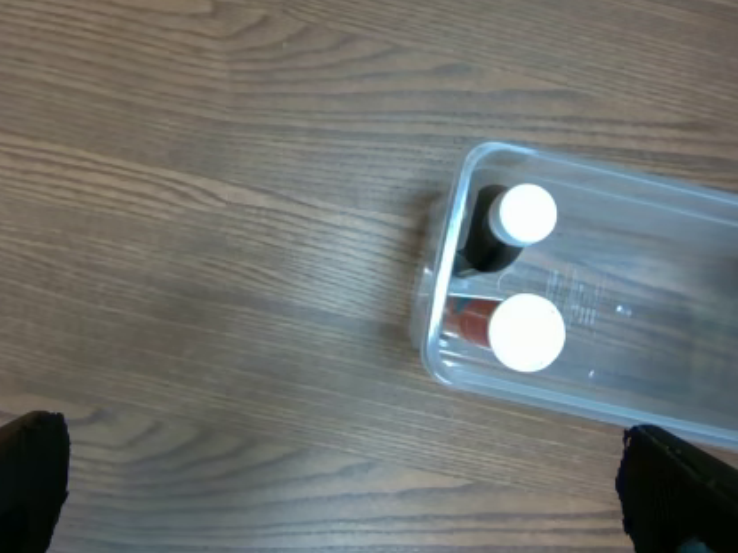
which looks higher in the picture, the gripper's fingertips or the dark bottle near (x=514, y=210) The dark bottle near (x=514, y=210)
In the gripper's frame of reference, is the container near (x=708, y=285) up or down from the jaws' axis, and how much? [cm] 13.8 down
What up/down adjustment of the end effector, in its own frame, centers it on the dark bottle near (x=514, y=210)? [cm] 4.0 down
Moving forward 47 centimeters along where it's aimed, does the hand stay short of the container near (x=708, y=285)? No
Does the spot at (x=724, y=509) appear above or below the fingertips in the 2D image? Below
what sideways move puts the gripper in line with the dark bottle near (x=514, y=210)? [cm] 8.6 to the right
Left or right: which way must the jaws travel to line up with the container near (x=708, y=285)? right
